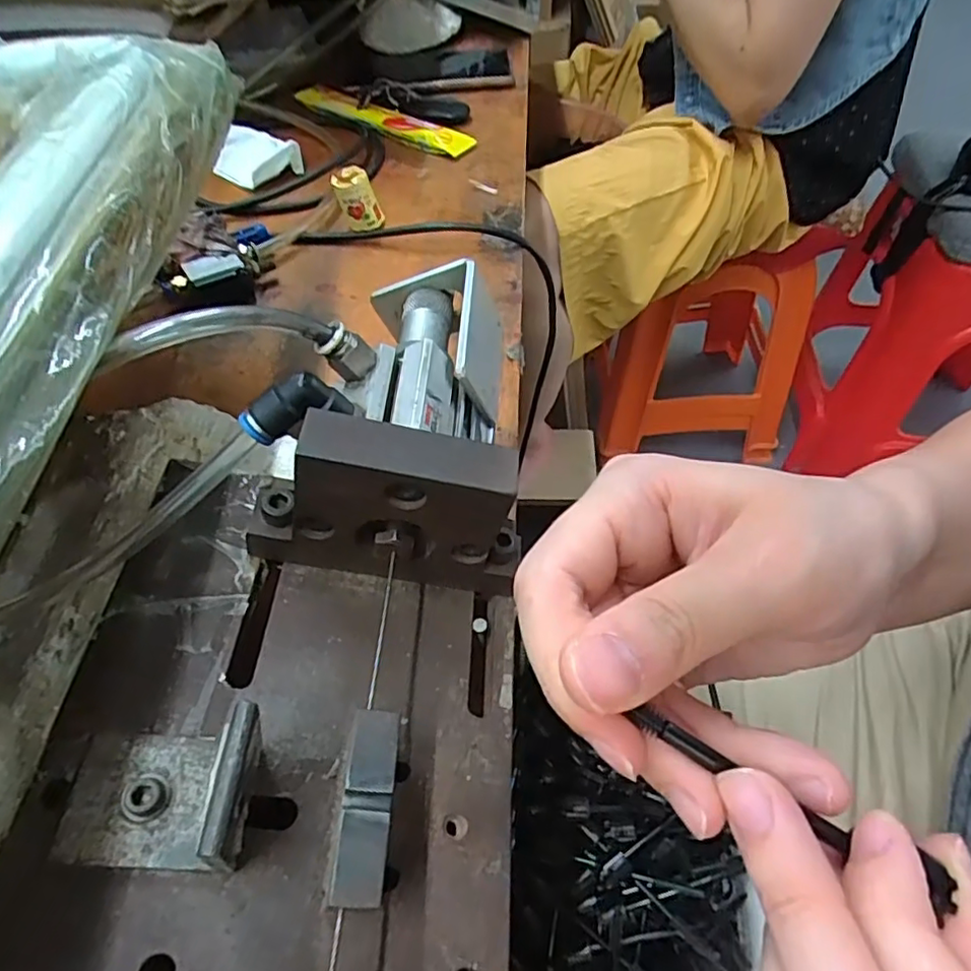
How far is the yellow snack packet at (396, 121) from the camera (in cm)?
56.3
